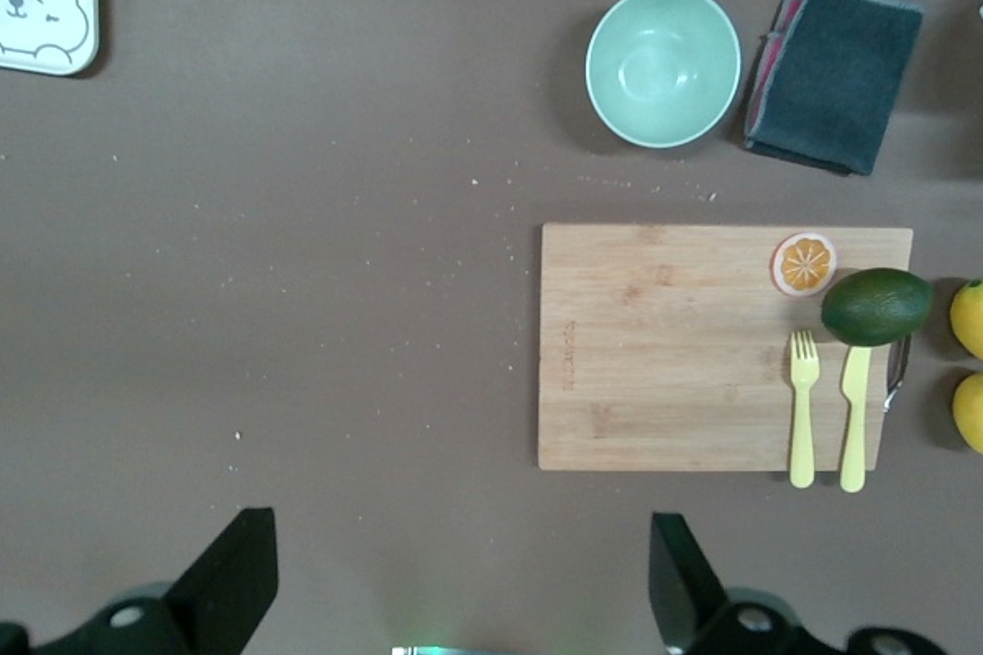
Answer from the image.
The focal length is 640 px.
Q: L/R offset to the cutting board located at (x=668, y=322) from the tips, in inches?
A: Right 6.2 in.
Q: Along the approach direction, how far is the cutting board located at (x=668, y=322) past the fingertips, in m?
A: 0.412 m.
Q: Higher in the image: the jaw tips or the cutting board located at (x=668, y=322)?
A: The cutting board located at (x=668, y=322).
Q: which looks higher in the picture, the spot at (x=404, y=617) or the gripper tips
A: The gripper tips.
